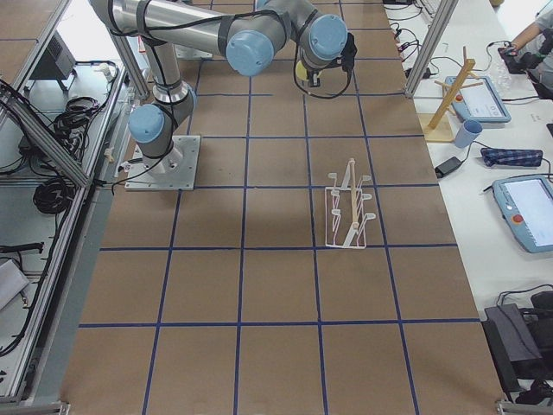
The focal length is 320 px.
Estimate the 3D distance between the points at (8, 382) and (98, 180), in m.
1.187
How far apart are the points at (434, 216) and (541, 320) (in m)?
0.415
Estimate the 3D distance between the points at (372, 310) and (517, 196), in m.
0.749
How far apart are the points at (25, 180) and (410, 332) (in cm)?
226.0
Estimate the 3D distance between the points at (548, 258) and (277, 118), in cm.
112.0
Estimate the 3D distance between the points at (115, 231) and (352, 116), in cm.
102.3
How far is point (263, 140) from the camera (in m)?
1.296
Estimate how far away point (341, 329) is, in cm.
93.4
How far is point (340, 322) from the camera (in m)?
0.948
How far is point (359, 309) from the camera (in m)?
0.962
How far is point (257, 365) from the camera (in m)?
0.890
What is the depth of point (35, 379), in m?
1.580
